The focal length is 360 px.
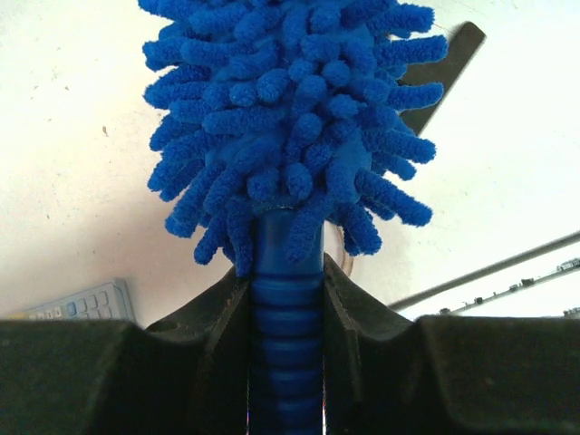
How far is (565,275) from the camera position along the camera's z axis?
249 mm

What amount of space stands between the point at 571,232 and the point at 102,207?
376 millimetres

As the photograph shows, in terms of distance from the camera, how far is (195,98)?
0.114 metres

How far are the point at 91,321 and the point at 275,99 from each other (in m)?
0.083

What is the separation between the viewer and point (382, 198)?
10.6cm

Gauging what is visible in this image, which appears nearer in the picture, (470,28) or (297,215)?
(297,215)

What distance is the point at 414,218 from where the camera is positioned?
0.103 meters

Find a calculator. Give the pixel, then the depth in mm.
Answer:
(81, 304), 298 mm

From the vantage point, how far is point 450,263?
0.861 ft

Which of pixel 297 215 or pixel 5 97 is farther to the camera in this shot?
pixel 5 97

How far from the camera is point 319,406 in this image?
114mm

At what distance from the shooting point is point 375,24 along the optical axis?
10.8 cm

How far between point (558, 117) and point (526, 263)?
109 mm

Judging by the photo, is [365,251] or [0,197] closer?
[365,251]

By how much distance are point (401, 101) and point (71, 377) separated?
0.107m

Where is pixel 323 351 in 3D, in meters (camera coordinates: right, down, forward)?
(0.011, 0.043, 0.113)

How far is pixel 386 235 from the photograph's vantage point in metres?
0.272

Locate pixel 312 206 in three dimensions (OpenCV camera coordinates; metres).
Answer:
(0.007, -0.003, 0.107)
